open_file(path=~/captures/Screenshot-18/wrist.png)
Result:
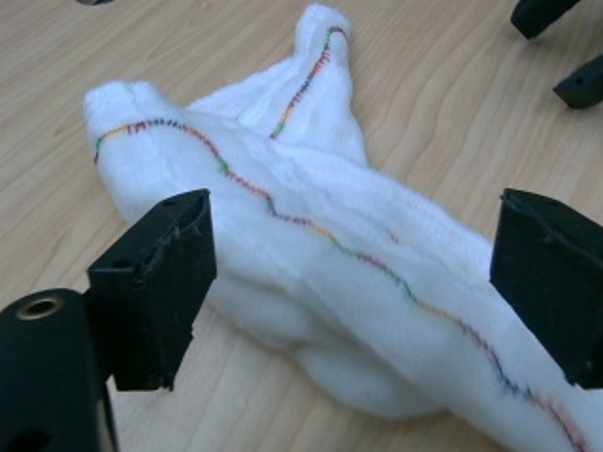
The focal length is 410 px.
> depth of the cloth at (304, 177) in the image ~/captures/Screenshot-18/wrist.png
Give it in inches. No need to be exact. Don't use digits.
Seven inches.
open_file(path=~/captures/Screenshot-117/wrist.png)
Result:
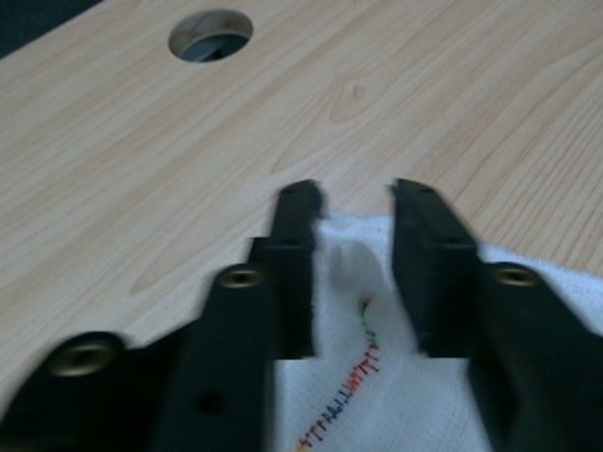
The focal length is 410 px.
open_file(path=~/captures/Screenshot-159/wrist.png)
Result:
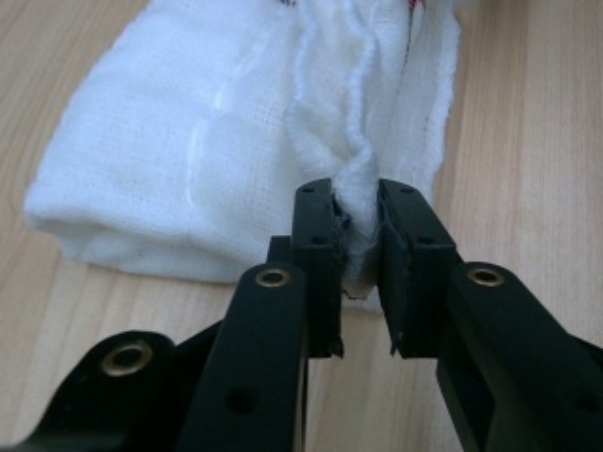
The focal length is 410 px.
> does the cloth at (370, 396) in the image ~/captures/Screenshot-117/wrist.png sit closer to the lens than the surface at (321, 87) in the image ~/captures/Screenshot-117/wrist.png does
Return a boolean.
True
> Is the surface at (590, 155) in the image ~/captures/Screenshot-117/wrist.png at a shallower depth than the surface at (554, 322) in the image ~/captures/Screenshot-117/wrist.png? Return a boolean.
False
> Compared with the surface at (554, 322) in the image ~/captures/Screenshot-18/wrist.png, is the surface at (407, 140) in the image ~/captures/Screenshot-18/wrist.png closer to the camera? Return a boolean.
False
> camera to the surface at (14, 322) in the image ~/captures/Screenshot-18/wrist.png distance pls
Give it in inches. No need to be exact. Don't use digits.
Three inches.
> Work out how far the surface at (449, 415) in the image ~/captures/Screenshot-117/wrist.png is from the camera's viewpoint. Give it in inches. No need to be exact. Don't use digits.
Four inches.
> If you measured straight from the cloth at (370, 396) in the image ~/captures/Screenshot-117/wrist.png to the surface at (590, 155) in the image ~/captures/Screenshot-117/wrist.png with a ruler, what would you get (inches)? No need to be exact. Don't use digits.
Six inches.
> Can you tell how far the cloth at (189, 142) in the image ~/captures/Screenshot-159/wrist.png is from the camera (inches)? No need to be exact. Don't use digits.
Four inches.
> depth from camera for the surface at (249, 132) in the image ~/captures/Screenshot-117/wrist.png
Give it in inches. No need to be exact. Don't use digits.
Eight inches.
